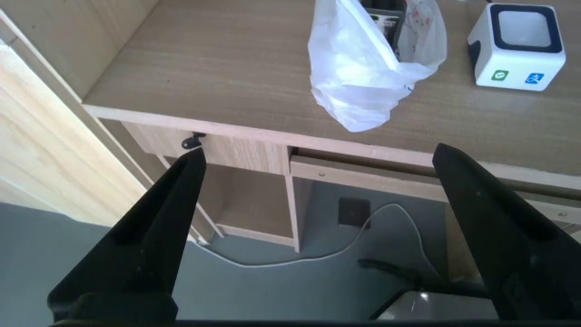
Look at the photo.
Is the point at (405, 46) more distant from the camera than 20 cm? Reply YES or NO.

YES

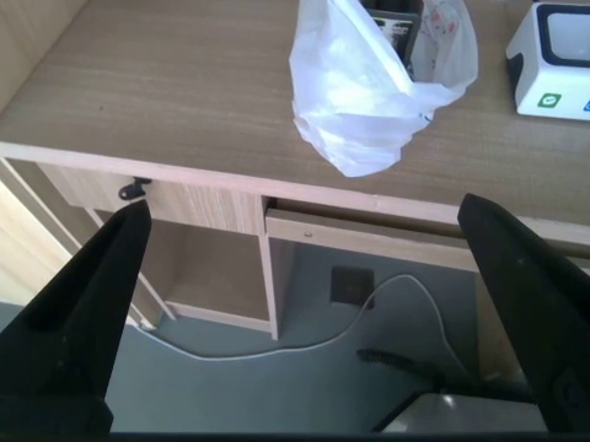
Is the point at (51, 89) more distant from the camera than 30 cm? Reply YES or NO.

YES

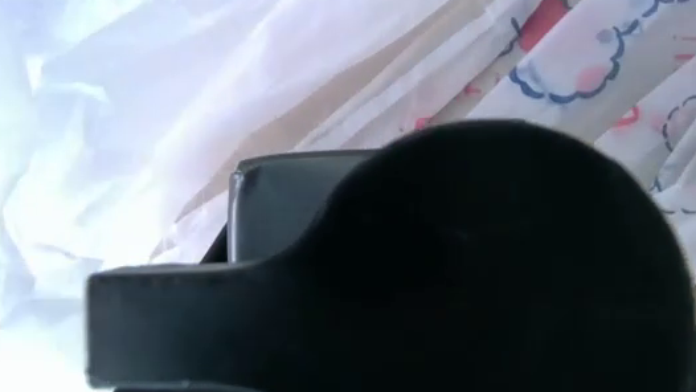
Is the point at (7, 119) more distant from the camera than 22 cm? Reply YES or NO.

NO

